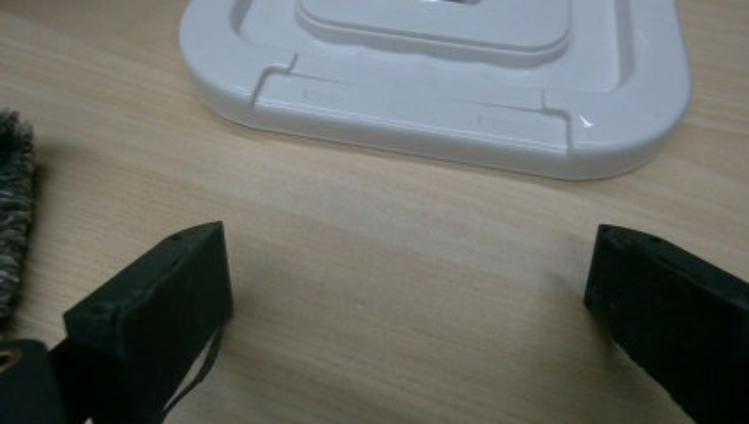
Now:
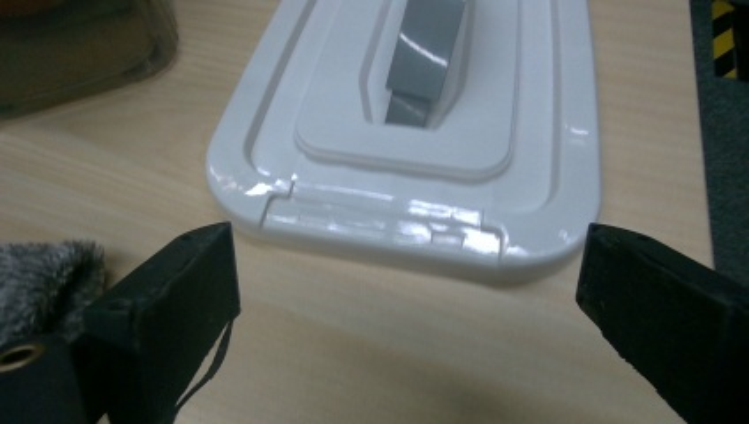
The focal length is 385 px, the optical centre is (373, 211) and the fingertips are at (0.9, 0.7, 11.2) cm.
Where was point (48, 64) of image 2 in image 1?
out of view
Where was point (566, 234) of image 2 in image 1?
[653, 118]
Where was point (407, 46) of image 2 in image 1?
out of view
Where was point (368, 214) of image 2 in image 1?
[392, 96]
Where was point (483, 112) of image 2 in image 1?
out of view
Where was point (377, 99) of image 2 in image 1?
out of view
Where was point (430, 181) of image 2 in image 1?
[468, 64]
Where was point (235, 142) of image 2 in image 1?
[220, 9]
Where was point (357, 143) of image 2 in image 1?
[375, 16]
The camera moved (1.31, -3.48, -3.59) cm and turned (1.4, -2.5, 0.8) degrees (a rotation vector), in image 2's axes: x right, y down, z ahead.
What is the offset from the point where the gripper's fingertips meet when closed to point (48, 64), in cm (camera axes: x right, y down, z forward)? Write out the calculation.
Match in image 1: out of view, so can't triangulate
Estimated depth ≈ 19.2 cm
Right of the camera ≈ -16.4 cm
Down from the camera ≈ -7.4 cm
From the fingertips = (right, down, depth) - fingertips = (-16.4, -7.4, 19.2) - (0.9, 0.7, 11.2) = (-17.3, -8.1, 8.0) cm
Would the fingertips close on that exact spot? no
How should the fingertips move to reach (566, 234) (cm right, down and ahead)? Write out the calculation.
Match in image 1: (653, 118)
Lens distortion: small
With the camera's turn undone = (653, 118) rotated by (-1.4, 2.5, -0.8) degrees = (676, 121)
Shift in y = 121 - 234 = -113 px
Pixels from centre = 121 - 211 = -90 px
Depth = (focal length * move down - pixels from centre * move ahead) / shift = (385 * (-3.48) - (-90) * (-3.59)) / (-113) = (-1339.8 - 323.1) / (-113) = -1662.9 / (-113) = 14.7 cm
Right of the camera = (x - centre x) * depth / focal length = (566 - 373) * 14.7 / 385 = 7.4 cm
Down from the camera = (y - centre y) * depth / focal length = (234 - 211) * 14.7 / 385 = 0.9 cm
From the fingertips = (right, down, depth) - fingertips = (7.4, 0.9, 14.7) - (0.9, 0.7, 11.2) = (6.5, 0.2, 3.5) cm
Would the fingertips close on that exact spot? no
